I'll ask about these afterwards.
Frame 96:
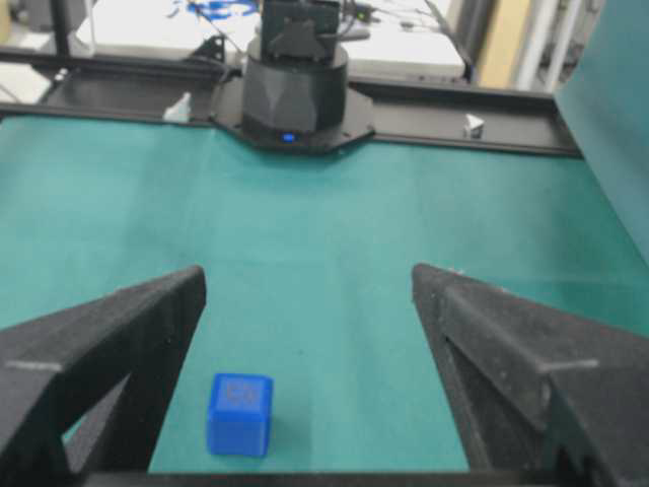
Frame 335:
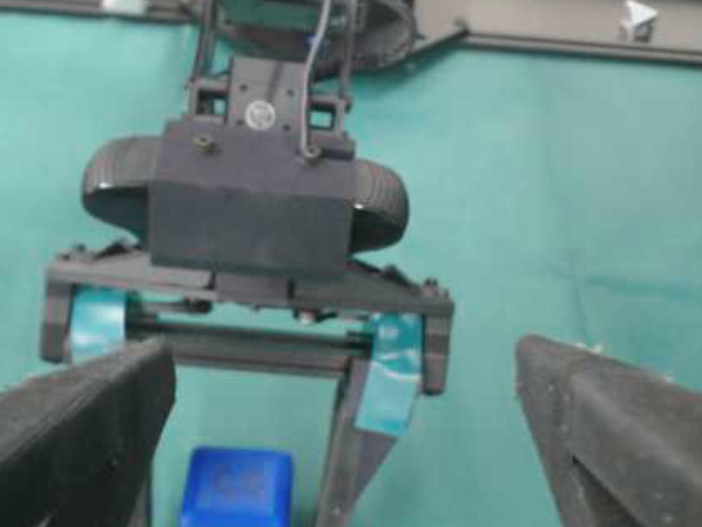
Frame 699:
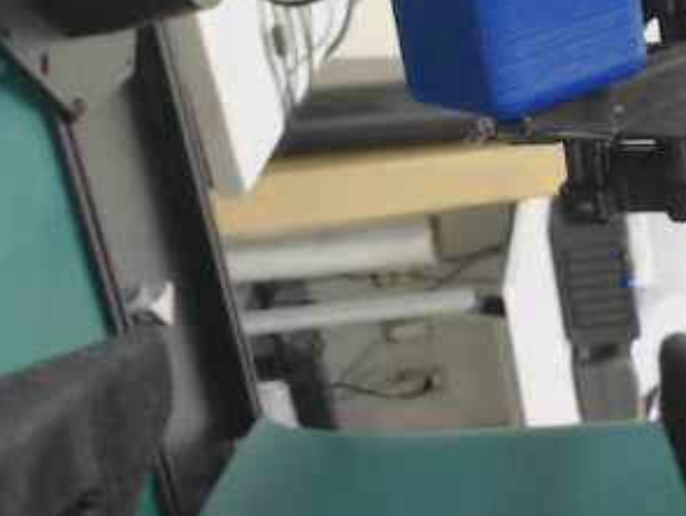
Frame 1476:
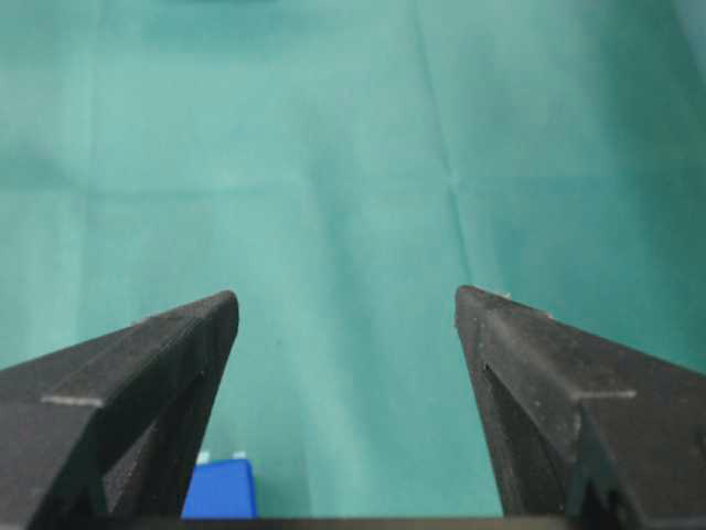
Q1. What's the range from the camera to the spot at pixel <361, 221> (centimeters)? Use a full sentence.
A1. Along the camera's viewing axis, the spot at pixel <361, 221> is 45.8 centimetres out.

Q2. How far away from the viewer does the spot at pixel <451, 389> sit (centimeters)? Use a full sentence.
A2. The camera is separated from the spot at pixel <451, 389> by 41.7 centimetres.

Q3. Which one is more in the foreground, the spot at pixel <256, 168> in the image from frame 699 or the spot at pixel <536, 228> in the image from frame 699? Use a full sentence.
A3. The nearer to the camera, of the spot at pixel <256, 168> in the image from frame 699 and the spot at pixel <536, 228> in the image from frame 699, is the spot at pixel <256, 168> in the image from frame 699.

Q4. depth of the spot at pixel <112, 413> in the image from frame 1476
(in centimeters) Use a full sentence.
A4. The distance between the lens and the spot at pixel <112, 413> in the image from frame 1476 is 9.4 centimetres.

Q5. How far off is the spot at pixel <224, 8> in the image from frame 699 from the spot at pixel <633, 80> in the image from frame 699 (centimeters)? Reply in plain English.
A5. Straight-line distance, the spot at pixel <633, 80> in the image from frame 699 to the spot at pixel <224, 8> in the image from frame 699: 74.5 centimetres.

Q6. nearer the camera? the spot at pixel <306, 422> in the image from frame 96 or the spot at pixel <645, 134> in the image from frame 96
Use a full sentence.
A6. In the depth comparison of the spot at pixel <306, 422> in the image from frame 96 and the spot at pixel <645, 134> in the image from frame 96, the closer one is the spot at pixel <306, 422> in the image from frame 96.

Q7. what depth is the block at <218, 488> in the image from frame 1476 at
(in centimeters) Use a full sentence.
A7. The camera is separated from the block at <218, 488> in the image from frame 1476 by 34.3 centimetres.

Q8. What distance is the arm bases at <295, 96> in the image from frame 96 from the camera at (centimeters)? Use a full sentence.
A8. The image puts the arm bases at <295, 96> in the image from frame 96 at a depth of 70.6 centimetres.

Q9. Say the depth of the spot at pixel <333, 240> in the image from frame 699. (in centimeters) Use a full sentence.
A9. The depth of the spot at pixel <333, 240> in the image from frame 699 is 189.5 centimetres.

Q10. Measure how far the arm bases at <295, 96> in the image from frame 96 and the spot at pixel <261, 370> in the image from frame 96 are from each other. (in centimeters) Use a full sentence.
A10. Between the arm bases at <295, 96> in the image from frame 96 and the spot at pixel <261, 370> in the image from frame 96, the distance is 33.8 centimetres.

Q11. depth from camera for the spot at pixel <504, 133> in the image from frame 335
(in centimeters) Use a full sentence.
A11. The camera is separated from the spot at pixel <504, 133> in the image from frame 335 by 66.0 centimetres.

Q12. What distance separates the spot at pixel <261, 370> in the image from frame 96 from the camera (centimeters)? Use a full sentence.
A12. The camera sees the spot at pixel <261, 370> in the image from frame 96 at a depth of 48.1 centimetres.

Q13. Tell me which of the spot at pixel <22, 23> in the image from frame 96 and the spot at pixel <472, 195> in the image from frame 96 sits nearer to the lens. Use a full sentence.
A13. Out of the spot at pixel <22, 23> in the image from frame 96 and the spot at pixel <472, 195> in the image from frame 96, closest to the camera is the spot at pixel <472, 195> in the image from frame 96.

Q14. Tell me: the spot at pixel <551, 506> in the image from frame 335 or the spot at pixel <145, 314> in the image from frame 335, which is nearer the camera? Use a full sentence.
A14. Out of the spot at pixel <551, 506> in the image from frame 335 and the spot at pixel <145, 314> in the image from frame 335, closest to the camera is the spot at pixel <145, 314> in the image from frame 335.

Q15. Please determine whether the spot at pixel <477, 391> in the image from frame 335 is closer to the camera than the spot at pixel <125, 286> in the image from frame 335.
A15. No

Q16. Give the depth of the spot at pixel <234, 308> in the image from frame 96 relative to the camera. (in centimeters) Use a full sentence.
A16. The distance from the camera to the spot at pixel <234, 308> in the image from frame 96 is 52.8 centimetres.

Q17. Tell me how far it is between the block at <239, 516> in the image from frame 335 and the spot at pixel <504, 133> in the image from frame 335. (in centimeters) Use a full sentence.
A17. The actual distance between the block at <239, 516> in the image from frame 335 and the spot at pixel <504, 133> in the image from frame 335 is close to 34.9 centimetres.

